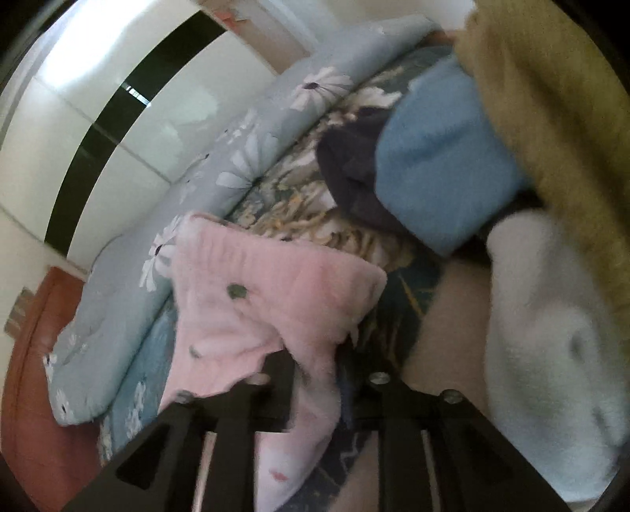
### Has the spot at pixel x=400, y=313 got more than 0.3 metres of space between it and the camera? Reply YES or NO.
NO.

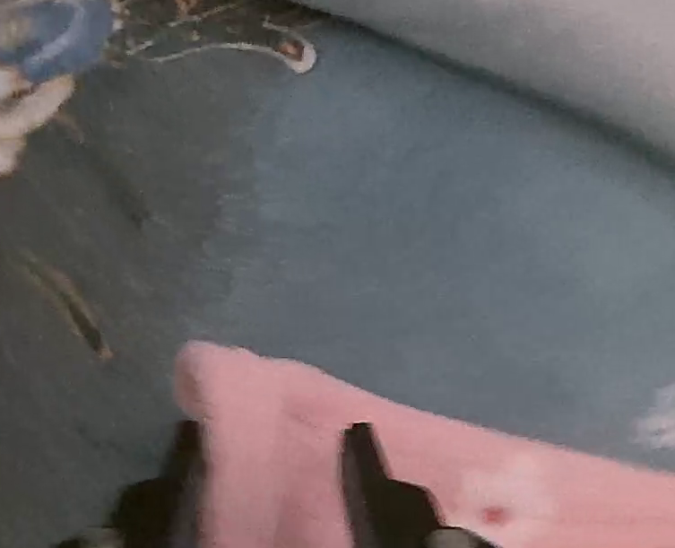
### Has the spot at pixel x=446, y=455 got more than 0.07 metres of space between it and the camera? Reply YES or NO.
YES.

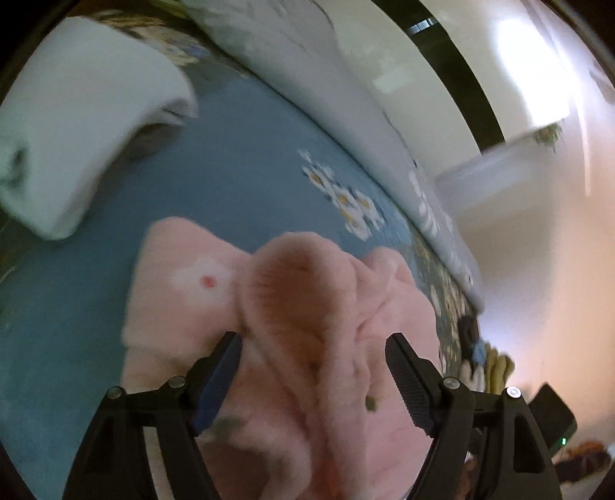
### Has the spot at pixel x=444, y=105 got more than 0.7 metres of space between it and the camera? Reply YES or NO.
YES.

